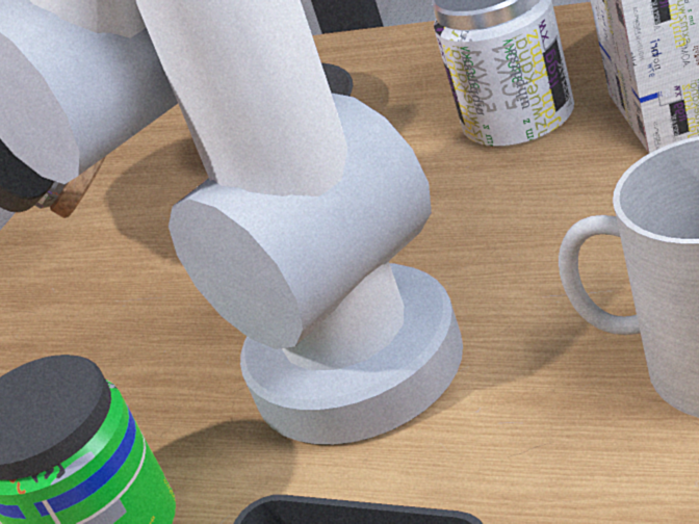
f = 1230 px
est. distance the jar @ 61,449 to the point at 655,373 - 305 millimeters.
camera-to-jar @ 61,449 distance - 604 millimeters.
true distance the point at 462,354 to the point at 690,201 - 160 millimeters.
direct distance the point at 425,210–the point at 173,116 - 480 millimeters.
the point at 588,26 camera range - 1006 millimeters.
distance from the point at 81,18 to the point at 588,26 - 535 millimeters.
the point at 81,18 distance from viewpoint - 586 millimeters.
